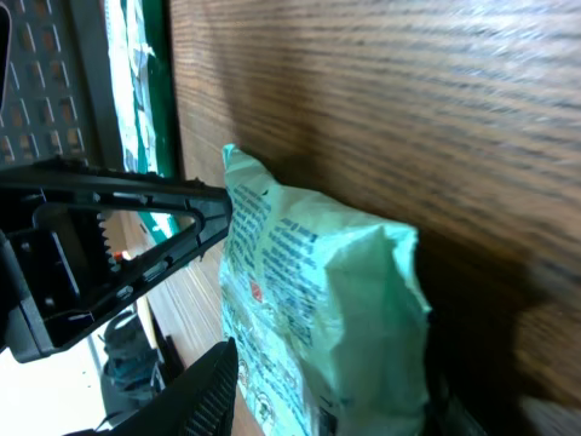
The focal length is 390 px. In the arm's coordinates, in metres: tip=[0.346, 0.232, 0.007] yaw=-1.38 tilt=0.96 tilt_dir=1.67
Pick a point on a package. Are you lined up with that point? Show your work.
Package: at (324, 307)
Spot straight below the gripper: (324, 361)
Offset right in the image ≈ 0.006 m
Offset up in the image ≈ 0.020 m
Image right, in the arm's axes = (cos(yaw), sin(yaw)) = (cos(-1.38), sin(-1.38)) = (0.190, -0.982)
Image up, in the arm's axes = (-sin(yaw), cos(yaw)) = (0.982, 0.190)
Move = offset right * image right + offset up * image up = 0.006 * (0.190, -0.982) + 0.020 * (0.982, 0.190) = (0.021, -0.002) m
Goal = tip + move = (0.346, 0.232) + (0.021, -0.002) = (0.367, 0.230) m
Distance to move = sqrt(0.021^2 + (-0.002)^2) = 0.021 m
Lined up (within 0.02 m)? 0.021 >= 0.02, so no
